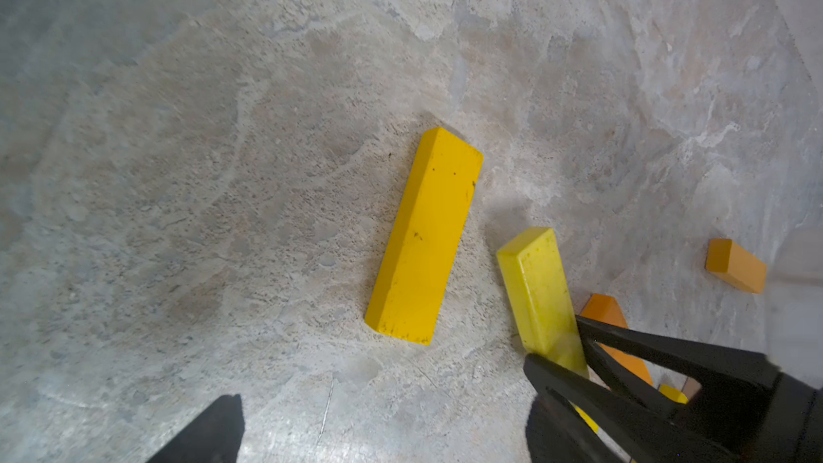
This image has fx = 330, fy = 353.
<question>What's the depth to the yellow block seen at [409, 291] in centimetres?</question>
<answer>I'd estimate 13.9 cm.</answer>
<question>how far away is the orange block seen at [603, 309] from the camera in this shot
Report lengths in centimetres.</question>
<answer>Roughly 20.6 cm from the viewpoint.</answer>
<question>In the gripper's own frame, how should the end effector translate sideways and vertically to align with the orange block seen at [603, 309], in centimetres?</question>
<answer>Move 13.9 cm to the right and 5.3 cm down.</answer>
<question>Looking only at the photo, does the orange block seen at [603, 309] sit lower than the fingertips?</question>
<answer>No.</answer>
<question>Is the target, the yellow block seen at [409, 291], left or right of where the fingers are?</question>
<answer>Right, no doubt.</answer>
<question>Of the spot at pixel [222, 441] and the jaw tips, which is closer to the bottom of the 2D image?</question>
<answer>The spot at pixel [222, 441] is closer to the bottom edge than the jaw tips.</answer>
